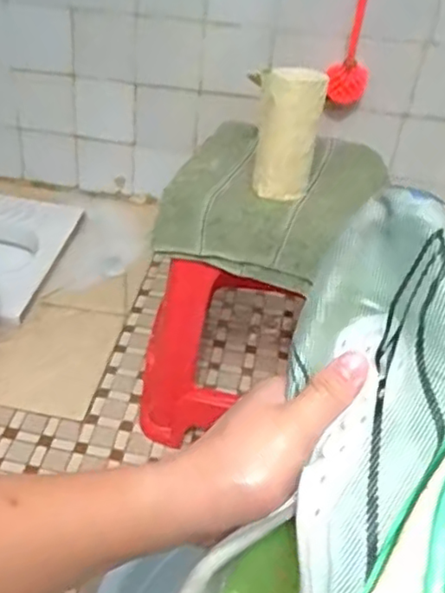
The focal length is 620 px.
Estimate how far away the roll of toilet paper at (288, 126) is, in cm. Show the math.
Endpoints: (288, 67), (288, 200)
Physical span ≈ 16.3 cm
Span in pixels = 200 - 67 = 133 px
Distance = focal length · physical span / span in pixels = 620 · 16.3 / 133 = 76.0 cm
